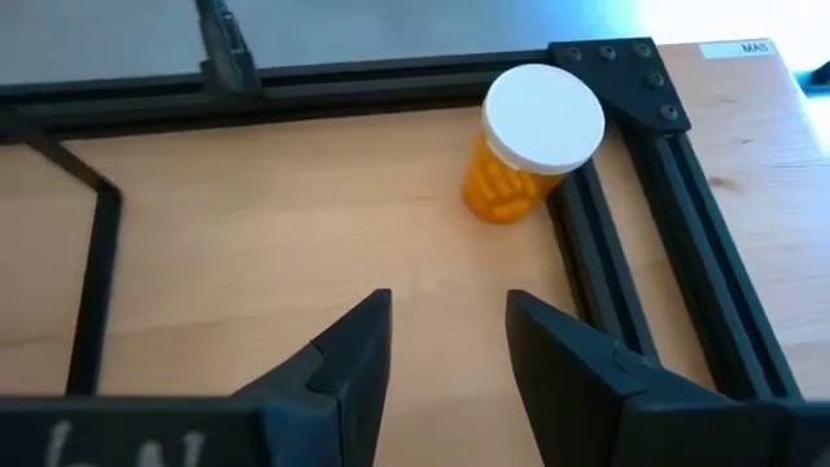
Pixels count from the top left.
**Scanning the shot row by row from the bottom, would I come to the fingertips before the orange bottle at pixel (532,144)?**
yes

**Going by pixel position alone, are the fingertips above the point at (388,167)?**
no

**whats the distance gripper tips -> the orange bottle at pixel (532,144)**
0.072 m

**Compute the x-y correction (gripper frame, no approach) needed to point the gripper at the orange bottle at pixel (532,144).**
0.033 m right and 0.032 m up

